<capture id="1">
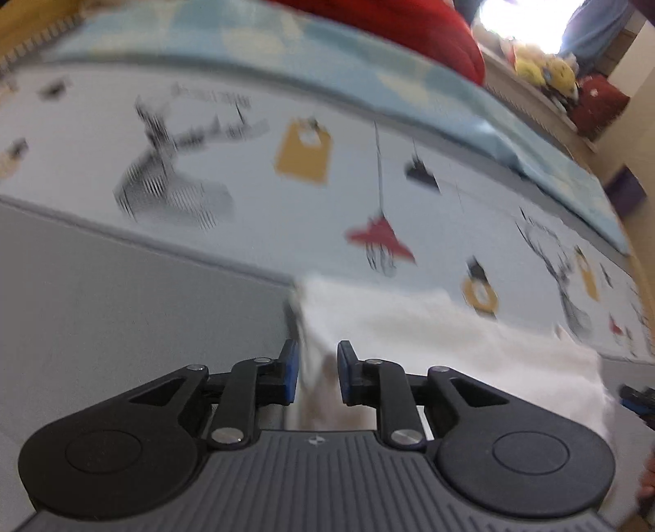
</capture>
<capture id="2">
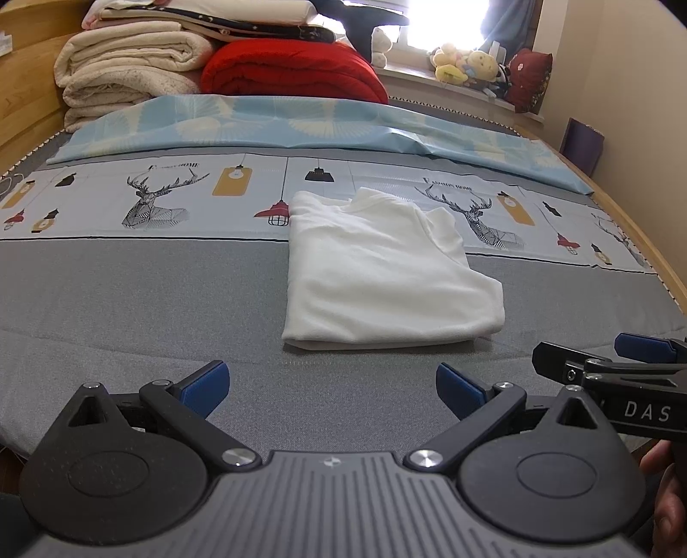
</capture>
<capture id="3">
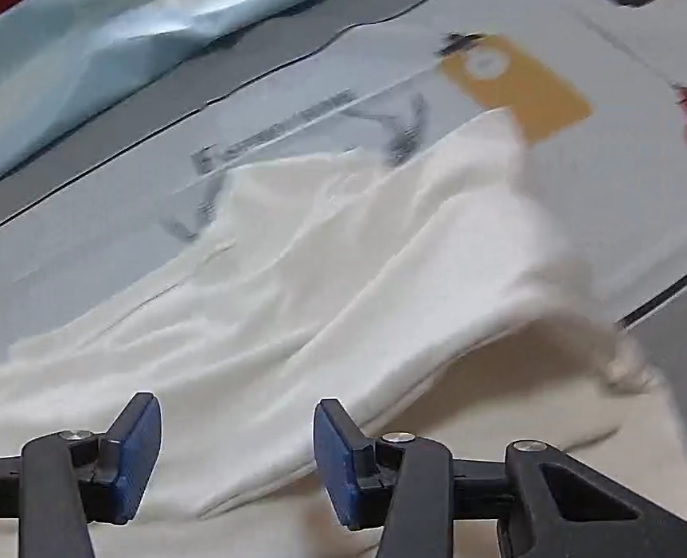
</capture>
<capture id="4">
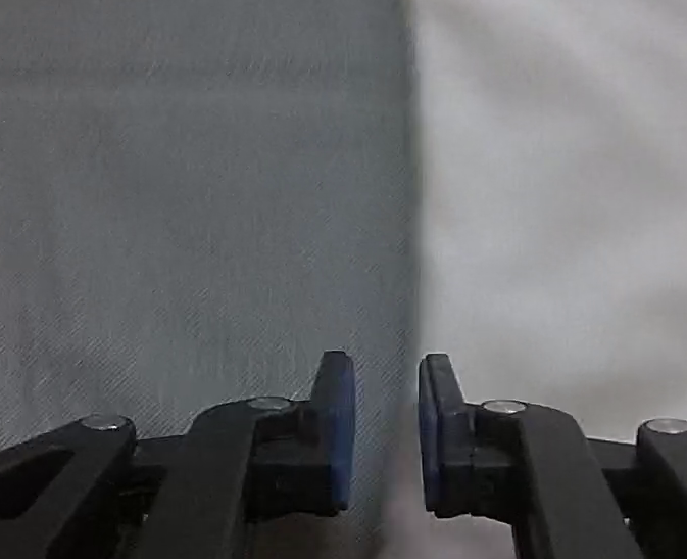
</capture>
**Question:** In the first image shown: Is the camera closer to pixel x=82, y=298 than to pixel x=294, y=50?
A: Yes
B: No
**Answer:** A

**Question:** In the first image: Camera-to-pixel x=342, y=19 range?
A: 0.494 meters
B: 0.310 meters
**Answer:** A

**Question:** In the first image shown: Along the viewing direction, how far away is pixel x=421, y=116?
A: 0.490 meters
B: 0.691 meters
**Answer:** A

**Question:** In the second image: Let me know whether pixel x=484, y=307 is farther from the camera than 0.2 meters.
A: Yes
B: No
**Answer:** A

